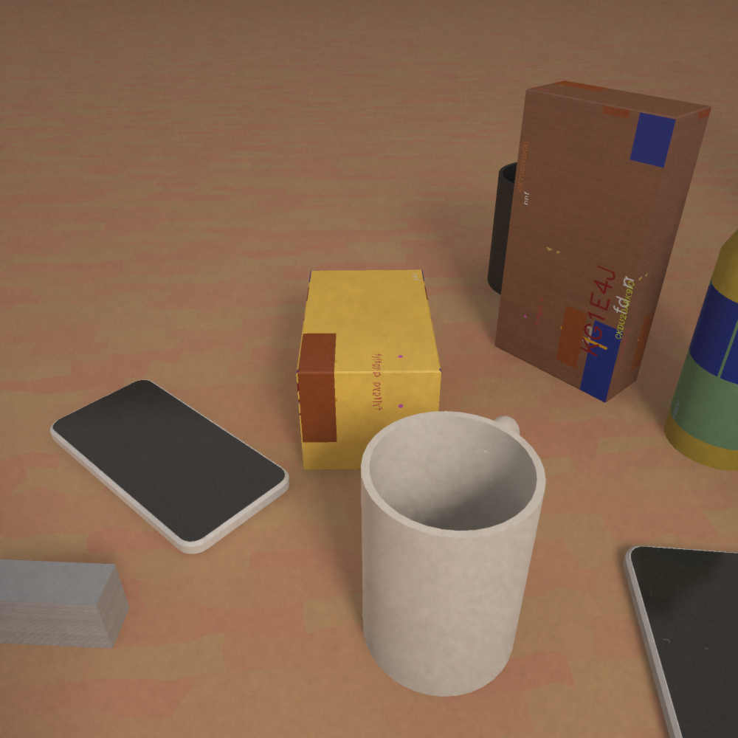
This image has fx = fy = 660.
Behind the mug at <442, 576>, at a greater camera distance, sits the phone at <170, 463>, by 0.141 m.
The box at <362, 361> appears at a camera distance of 0.341 m.
Seen from the camera, the surface at <677, 547> lies at a depth of 0.323 m.
In camera coordinates, the surface at <421, 374> has a depth of 0.334 m.
In this image, the depth of the surface at <60, 608> is roughly 0.265 m.
